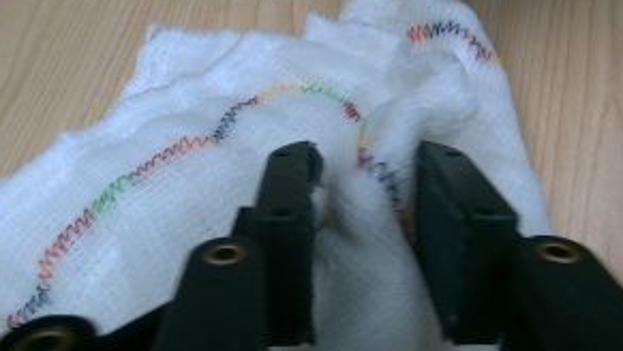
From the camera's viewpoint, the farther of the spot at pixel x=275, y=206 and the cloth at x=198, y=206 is the cloth at x=198, y=206.
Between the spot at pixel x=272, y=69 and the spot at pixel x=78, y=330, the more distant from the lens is the spot at pixel x=272, y=69.
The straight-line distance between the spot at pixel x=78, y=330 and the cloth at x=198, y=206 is 4.3 cm.
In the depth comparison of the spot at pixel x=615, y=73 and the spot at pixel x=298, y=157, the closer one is the spot at pixel x=298, y=157.
